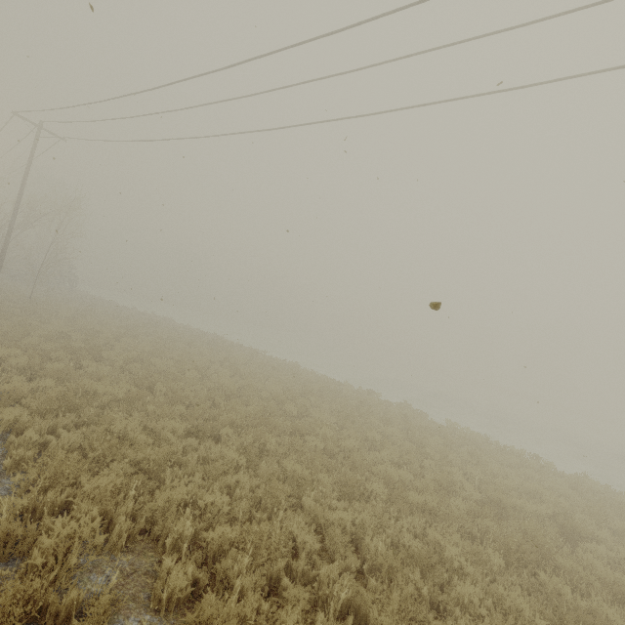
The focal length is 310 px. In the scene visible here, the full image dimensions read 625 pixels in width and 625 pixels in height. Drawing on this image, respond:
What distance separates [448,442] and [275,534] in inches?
394

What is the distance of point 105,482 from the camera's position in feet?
15.2

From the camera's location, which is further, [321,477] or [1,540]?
[321,477]

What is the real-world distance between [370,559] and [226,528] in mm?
2451

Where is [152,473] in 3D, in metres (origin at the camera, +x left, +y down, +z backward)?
(3.05, 3.07, -5.97)

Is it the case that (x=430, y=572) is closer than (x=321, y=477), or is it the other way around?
(x=430, y=572)

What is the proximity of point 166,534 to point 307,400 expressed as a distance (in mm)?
8606

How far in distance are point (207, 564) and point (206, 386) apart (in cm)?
817

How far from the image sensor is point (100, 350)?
1258 cm

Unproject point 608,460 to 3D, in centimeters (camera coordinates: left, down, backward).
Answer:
(-1932, 965, -2038)

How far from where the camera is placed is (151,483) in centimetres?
545

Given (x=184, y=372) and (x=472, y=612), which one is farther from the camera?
(x=184, y=372)

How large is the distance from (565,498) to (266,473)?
10.2 m

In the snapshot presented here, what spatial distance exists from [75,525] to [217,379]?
31.1ft

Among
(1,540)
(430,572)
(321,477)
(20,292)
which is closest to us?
(1,540)

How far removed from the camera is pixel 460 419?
2178 centimetres

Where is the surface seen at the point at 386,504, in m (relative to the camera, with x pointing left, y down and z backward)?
(-1.64, 4.27, -6.96)

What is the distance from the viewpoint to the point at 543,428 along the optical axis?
2723cm

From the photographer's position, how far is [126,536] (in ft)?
14.1

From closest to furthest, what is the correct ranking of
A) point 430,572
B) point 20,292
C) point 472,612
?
point 472,612
point 430,572
point 20,292
